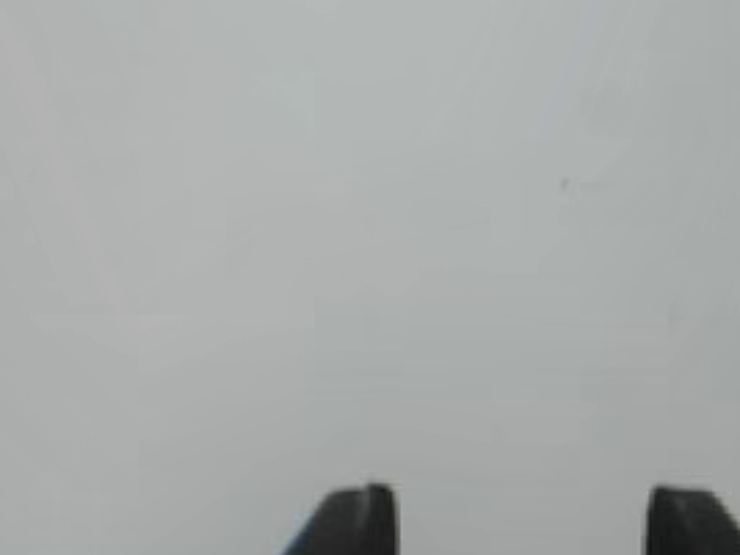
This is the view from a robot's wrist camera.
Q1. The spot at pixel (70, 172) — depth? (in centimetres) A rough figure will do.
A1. 46 centimetres

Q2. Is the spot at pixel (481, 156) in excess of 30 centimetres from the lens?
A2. yes

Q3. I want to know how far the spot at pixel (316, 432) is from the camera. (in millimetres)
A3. 400 millimetres

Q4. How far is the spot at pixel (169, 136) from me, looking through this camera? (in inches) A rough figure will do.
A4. 19 inches

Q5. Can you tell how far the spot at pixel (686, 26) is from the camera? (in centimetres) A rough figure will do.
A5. 51 centimetres

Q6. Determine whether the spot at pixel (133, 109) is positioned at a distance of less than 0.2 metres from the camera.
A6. no

